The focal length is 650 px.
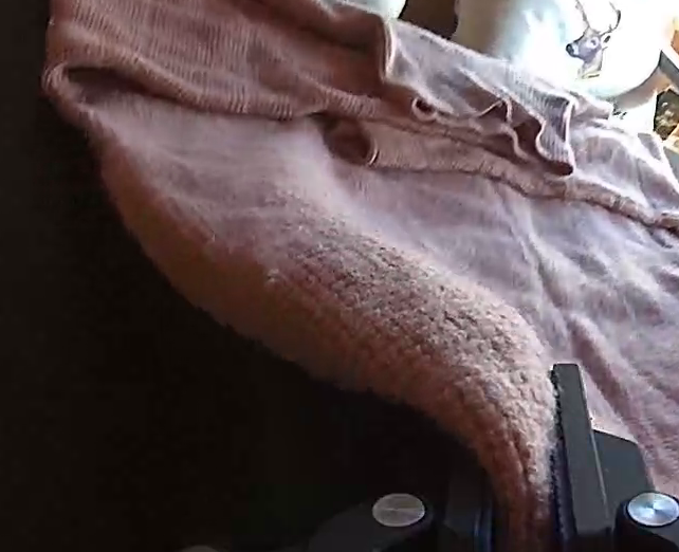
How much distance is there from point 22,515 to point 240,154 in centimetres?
17.1

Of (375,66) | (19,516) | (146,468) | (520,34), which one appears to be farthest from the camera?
(520,34)

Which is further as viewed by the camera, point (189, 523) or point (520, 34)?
point (520, 34)

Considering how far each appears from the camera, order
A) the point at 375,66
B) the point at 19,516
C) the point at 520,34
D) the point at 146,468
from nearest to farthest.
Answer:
1. the point at 19,516
2. the point at 146,468
3. the point at 375,66
4. the point at 520,34

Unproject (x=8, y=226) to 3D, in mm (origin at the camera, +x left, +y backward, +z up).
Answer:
(145, -257, 17)

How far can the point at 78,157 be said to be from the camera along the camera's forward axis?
0.294m

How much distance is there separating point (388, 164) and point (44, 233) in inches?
6.84

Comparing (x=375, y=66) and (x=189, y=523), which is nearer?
(x=189, y=523)

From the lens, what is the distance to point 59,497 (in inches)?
7.96

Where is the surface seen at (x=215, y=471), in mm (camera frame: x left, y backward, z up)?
(48, -230, -70)

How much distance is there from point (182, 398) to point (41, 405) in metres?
0.055

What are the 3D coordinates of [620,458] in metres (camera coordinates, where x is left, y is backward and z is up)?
(-0.042, -0.093, -0.029)

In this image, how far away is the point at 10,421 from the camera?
0.209 metres

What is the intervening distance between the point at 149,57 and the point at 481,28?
0.802m

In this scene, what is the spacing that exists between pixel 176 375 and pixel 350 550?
0.183m

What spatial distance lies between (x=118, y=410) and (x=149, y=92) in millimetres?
142

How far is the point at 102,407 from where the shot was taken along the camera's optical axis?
22.9 cm

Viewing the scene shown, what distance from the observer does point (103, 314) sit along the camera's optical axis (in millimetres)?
252

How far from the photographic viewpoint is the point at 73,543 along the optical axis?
195 mm

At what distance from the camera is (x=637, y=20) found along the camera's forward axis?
3.603 feet

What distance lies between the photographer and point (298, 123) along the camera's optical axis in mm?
323

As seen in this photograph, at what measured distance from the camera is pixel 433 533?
83 mm

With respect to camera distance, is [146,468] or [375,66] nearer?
[146,468]
